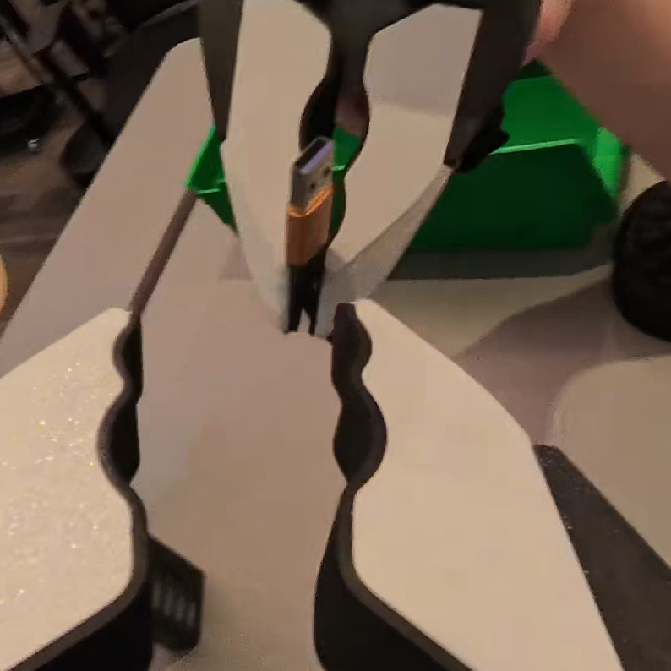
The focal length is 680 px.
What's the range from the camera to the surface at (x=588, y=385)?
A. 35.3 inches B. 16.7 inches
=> B
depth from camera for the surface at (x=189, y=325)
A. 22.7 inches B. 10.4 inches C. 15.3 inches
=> A
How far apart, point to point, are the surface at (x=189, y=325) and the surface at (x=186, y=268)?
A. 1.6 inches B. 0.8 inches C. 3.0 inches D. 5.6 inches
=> C
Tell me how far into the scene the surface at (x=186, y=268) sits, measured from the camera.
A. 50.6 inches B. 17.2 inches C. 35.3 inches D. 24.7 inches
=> D
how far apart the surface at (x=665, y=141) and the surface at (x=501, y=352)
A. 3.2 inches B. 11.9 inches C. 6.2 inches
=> C
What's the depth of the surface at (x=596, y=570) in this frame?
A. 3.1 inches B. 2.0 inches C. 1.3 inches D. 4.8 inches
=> A
